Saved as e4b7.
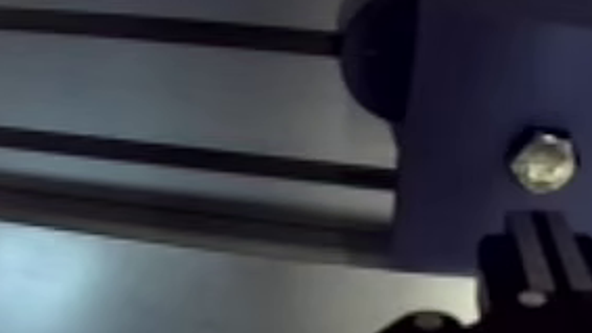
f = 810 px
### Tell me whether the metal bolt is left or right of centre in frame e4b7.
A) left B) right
B

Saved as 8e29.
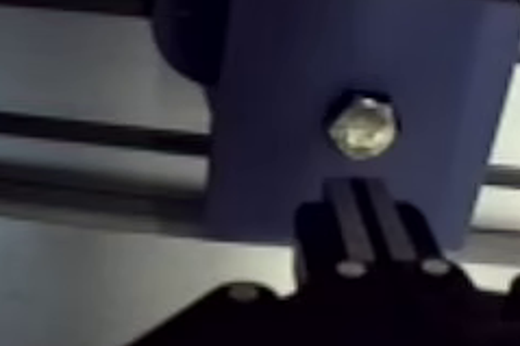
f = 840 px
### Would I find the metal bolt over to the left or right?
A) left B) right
B

